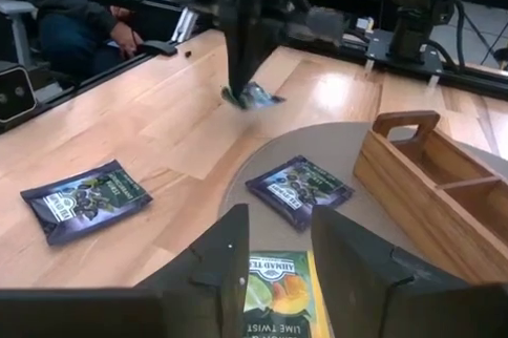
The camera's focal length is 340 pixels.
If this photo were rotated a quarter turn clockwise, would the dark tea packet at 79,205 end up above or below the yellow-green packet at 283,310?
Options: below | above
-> above
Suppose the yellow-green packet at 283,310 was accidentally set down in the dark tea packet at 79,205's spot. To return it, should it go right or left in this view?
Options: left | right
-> right
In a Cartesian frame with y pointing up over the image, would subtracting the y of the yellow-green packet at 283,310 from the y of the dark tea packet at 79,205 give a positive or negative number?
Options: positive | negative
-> positive
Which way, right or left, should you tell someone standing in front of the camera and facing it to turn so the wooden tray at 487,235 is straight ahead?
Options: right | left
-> left
